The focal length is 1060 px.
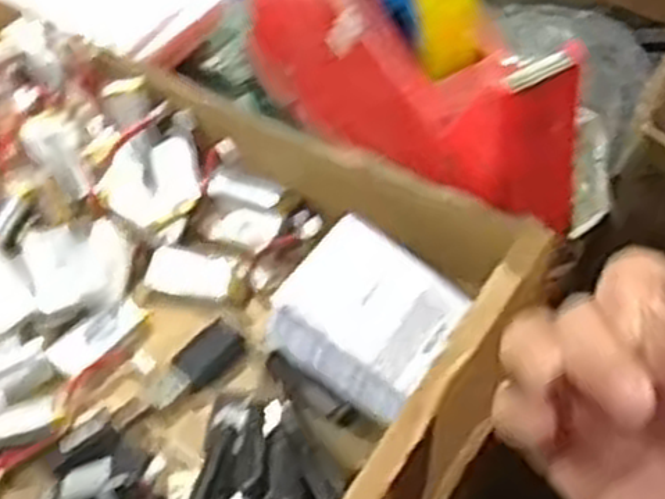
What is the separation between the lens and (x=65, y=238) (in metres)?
0.453

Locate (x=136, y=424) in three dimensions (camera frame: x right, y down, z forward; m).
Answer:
(-0.077, 0.068, 0.424)

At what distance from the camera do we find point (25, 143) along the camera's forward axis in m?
0.458

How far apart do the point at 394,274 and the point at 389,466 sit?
99 mm

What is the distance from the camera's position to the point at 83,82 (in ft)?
1.602

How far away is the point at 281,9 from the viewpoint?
0.496m

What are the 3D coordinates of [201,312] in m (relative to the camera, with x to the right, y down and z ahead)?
(-0.055, 0.026, 0.451)

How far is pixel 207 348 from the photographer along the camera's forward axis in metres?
0.438

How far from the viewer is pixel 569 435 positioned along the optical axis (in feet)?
1.100

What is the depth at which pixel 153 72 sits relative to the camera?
19.03 inches

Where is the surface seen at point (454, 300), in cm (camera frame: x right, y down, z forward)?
(5.0, 2.1, 43.0)

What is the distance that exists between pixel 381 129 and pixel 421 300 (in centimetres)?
8.9

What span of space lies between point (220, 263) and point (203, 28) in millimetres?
131

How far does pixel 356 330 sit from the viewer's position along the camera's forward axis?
41.3 cm

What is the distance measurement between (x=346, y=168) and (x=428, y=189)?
39 millimetres

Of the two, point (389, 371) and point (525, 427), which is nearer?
point (525, 427)

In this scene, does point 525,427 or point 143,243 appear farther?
point 143,243

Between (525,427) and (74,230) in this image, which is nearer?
(525,427)

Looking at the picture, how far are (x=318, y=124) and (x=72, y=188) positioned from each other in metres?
0.119

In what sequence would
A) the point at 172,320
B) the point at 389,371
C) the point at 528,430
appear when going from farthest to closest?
1. the point at 172,320
2. the point at 389,371
3. the point at 528,430

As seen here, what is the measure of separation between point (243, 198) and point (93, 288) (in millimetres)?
79

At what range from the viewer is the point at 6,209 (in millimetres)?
449

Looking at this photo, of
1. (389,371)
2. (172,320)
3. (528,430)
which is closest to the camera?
(528,430)
